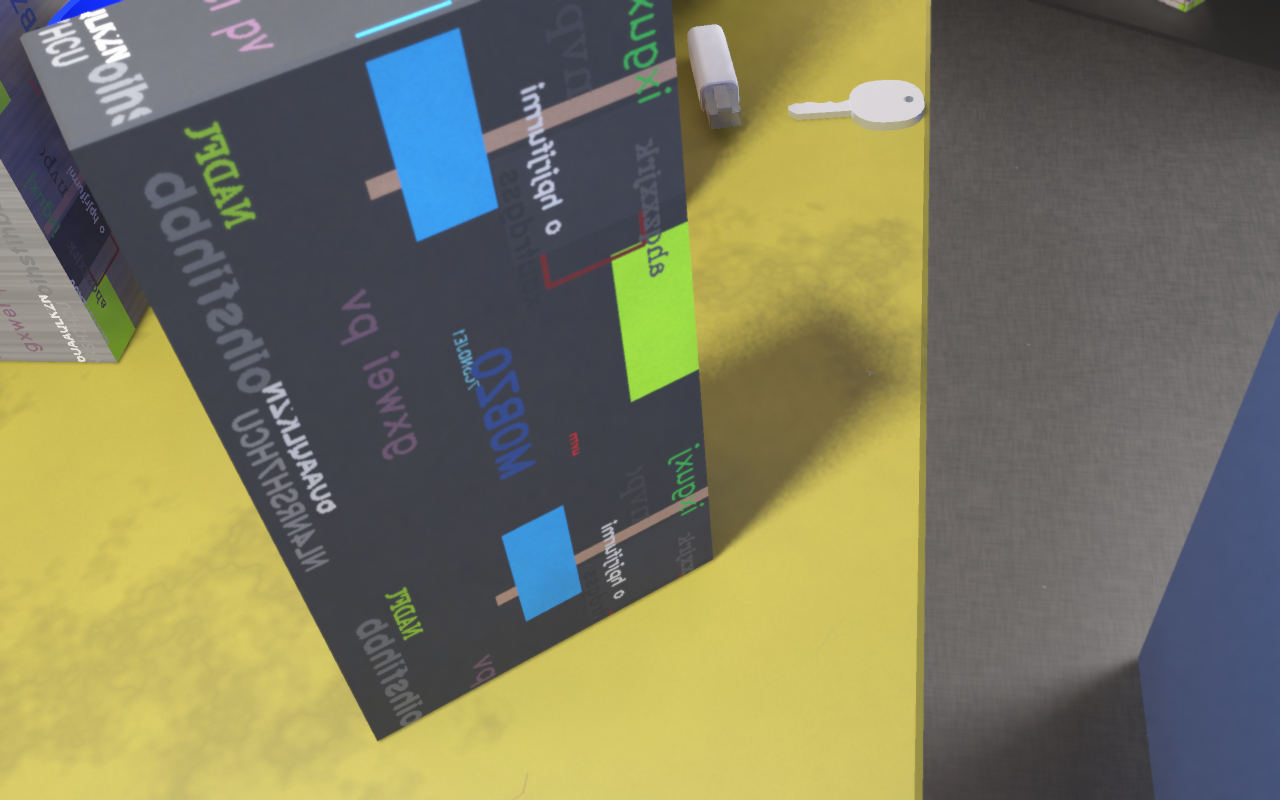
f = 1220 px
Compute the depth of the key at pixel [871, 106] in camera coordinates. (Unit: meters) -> 0.456
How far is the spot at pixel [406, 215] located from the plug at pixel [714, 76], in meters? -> 0.278
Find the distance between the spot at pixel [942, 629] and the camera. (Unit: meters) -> 1.150
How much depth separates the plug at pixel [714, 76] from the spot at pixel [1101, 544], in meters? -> 0.737
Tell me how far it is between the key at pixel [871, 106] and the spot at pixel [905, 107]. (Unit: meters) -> 0.012
